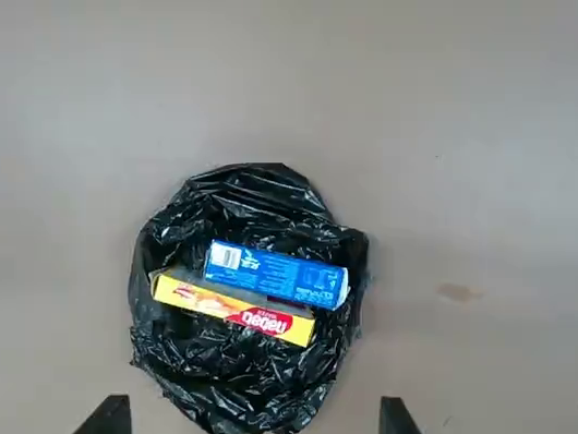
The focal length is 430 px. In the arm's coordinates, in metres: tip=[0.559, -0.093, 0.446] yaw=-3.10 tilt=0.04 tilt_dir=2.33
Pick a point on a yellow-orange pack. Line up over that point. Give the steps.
Yellow-orange pack: pixel (284, 321)
Spot straight below the gripper: (269, 257)
Gap right in the image ≈ 0.017 m
Gap up in the image ≈ -0.074 m
Image right, in the arm's axes = (cos(yaw), sin(yaw)) = (cos(-3.10), sin(-3.10)) = (-0.999, -0.042)
Image up, in the arm's axes = (-sin(yaw), cos(yaw)) = (0.042, -0.999)
Move = gap right * image right + gap up * image up = 0.017 * (-0.999, -0.042) + (-0.074) * (0.042, -0.999) = (-0.020, 0.073) m
Goal = tip + move = (0.559, -0.093) + (-0.020, 0.073) = (0.539, -0.020) m
Length of the move = sqrt((-0.020)^2 + 0.073^2) = 0.076 m
Lined up already (within 0.02 m)? 0.076 >= 0.02, so no
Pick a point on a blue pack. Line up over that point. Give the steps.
Blue pack: pixel (313, 282)
Spot straight below the gripper: (269, 257)
Gap right in the image ≈ 0.057 m
Gap up in the image ≈ -0.033 m
Image right, in the arm's axes = (cos(yaw), sin(yaw)) = (cos(-3.10), sin(-3.10)) = (-0.999, -0.042)
Image up, in the arm's axes = (-sin(yaw), cos(yaw)) = (0.042, -0.999)
Move = gap right * image right + gap up * image up = 0.057 * (-0.999, -0.042) + (-0.033) * (0.042, -0.999) = (-0.058, 0.031) m
Goal = tip + move = (0.559, -0.093) + (-0.058, 0.031) = (0.501, -0.062) m
Length of the move = sqrt((-0.058)^2 + 0.031^2) = 0.066 m
Lined up already (within 0.02 m)? 0.066 >= 0.02, so no
